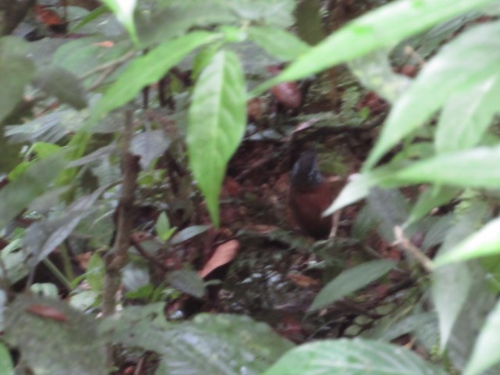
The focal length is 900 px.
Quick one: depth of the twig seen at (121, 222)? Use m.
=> 0.79 metres
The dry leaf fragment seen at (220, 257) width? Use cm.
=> 2 centimetres
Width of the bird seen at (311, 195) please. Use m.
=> 0.07 metres
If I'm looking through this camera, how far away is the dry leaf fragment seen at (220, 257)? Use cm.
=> 97 centimetres
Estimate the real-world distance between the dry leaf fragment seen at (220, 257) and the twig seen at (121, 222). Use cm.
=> 20 centimetres
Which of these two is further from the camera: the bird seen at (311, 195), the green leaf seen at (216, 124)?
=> the bird
